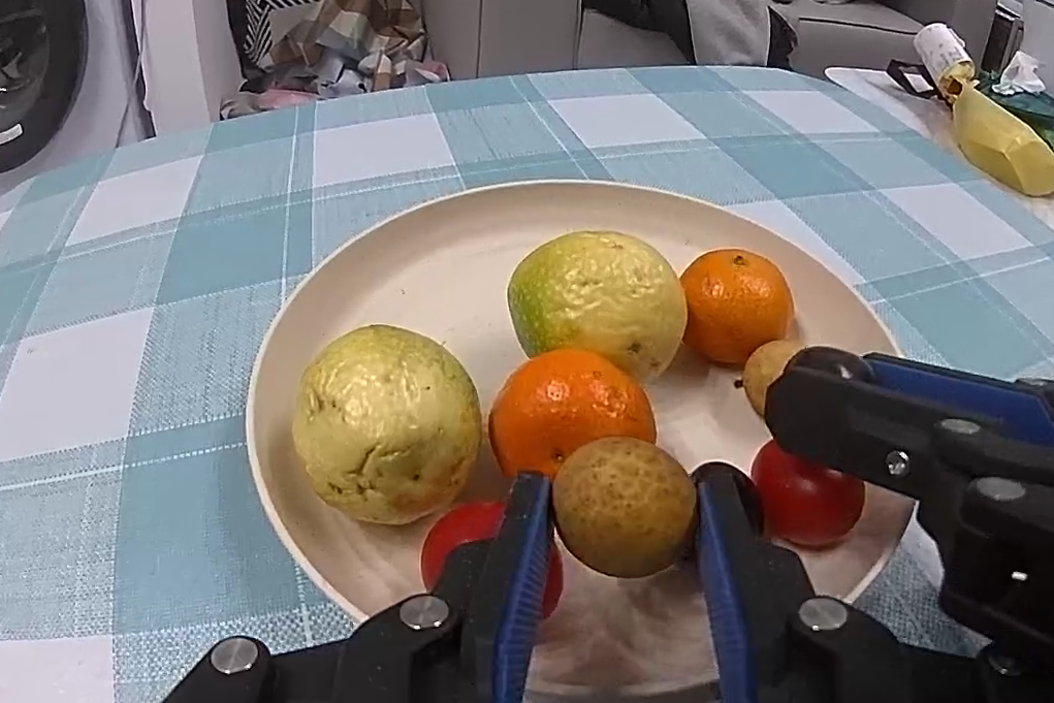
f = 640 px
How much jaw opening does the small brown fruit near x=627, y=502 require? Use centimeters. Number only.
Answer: 2.6
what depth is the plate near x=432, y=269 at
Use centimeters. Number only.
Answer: 22.8
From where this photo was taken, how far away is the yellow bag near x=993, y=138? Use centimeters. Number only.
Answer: 58.3
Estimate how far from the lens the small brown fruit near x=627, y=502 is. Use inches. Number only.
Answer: 4.3
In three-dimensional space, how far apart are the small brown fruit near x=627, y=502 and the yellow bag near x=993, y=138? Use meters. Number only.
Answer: 0.663
